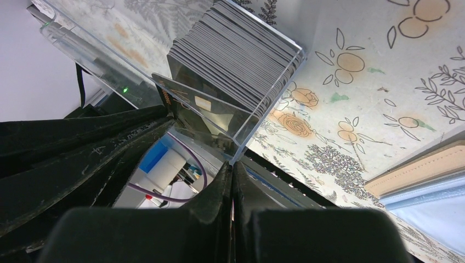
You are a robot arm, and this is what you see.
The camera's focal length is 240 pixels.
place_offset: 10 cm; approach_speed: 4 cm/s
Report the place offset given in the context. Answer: 10 cm
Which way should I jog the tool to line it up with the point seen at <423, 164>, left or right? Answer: right
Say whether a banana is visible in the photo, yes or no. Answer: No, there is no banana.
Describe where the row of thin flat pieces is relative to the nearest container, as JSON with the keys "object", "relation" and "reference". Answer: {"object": "row of thin flat pieces", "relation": "in", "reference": "clear container"}
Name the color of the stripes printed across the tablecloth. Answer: It has a plant print, not stripes.
